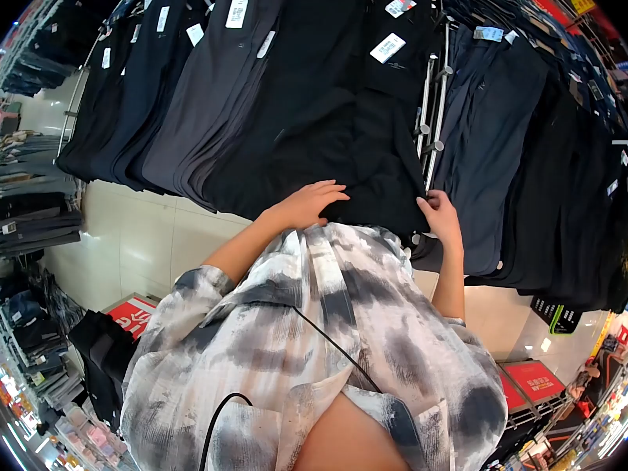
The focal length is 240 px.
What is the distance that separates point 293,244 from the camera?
36.1 centimetres

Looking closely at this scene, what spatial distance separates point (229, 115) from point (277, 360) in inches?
25.07

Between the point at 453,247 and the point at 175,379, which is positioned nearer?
the point at 175,379

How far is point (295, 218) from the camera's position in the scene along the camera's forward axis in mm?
439

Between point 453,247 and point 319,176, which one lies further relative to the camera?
point 319,176

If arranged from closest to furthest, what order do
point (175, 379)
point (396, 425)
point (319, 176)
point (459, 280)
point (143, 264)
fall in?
point (396, 425) → point (175, 379) → point (459, 280) → point (319, 176) → point (143, 264)

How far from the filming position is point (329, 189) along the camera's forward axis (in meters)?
0.491

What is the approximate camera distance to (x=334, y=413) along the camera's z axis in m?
0.144

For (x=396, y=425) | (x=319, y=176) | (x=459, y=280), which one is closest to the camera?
(x=396, y=425)

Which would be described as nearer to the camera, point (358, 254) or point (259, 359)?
point (259, 359)

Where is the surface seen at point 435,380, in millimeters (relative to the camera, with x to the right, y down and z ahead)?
(115, 135, 174)

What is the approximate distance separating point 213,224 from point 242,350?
145.3 cm

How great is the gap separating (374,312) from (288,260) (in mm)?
132

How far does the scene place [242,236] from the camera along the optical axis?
39.9cm

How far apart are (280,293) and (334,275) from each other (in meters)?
0.075

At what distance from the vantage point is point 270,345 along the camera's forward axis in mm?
192

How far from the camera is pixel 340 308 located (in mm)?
240

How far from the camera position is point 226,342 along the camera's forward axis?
196 mm

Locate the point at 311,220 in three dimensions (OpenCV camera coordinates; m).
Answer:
(-0.004, -0.028, 0.457)

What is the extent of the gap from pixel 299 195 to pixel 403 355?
1.139ft

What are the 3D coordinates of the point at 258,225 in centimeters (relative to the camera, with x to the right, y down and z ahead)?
(-9.6, -1.8, 41.1)

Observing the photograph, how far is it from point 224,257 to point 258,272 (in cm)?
9.8

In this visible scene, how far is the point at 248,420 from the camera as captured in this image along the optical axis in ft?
0.373
